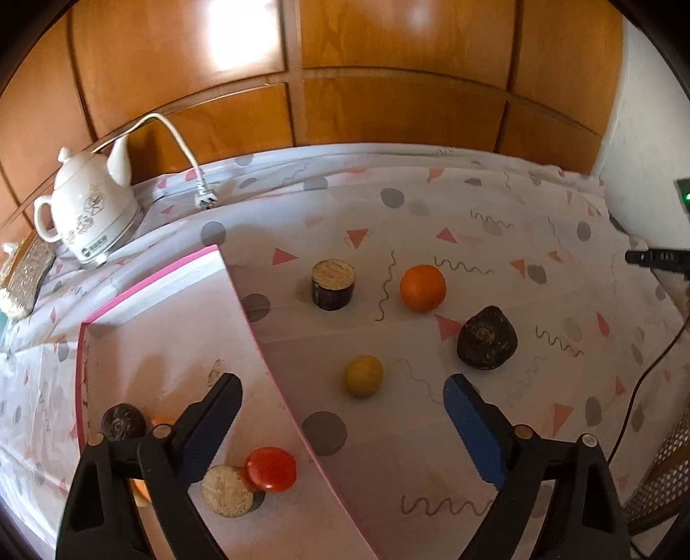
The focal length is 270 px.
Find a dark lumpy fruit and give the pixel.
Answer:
[487,343]

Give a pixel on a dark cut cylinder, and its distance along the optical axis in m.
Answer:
(333, 284), 0.207 m

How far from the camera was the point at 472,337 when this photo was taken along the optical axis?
7.29 inches

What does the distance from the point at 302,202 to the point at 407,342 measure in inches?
7.93

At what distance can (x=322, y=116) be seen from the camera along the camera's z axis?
349 mm

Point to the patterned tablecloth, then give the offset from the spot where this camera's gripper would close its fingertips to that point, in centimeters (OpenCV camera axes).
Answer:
(495, 241), offset (18.9, -10.8, 15.3)

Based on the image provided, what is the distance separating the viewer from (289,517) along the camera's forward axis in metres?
0.121

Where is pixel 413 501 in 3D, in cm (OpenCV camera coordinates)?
(4.5, 12.8, 12.9)

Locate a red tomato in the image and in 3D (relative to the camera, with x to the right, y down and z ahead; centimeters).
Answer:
[271, 468], at (-4.0, 9.5, 12.4)

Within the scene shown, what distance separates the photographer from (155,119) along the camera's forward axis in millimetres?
275

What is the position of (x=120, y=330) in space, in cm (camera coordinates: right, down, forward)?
(-23.3, 3.1, 20.4)

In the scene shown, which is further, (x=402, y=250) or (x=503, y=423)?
(x=402, y=250)

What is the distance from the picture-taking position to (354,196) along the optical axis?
31.0cm

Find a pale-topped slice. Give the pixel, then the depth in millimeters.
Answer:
(227, 490), 111 millimeters

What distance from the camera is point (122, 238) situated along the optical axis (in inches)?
11.71

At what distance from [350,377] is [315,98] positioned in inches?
15.65

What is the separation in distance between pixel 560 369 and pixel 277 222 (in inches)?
13.23

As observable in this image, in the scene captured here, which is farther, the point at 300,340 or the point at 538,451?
the point at 300,340

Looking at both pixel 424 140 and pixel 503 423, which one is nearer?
pixel 503 423

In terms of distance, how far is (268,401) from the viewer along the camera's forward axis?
169 mm

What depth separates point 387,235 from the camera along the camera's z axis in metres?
0.283

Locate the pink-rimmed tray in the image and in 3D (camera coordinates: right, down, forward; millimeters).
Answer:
(181, 327), at (-146, 24, 207)

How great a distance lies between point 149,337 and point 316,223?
0.217m
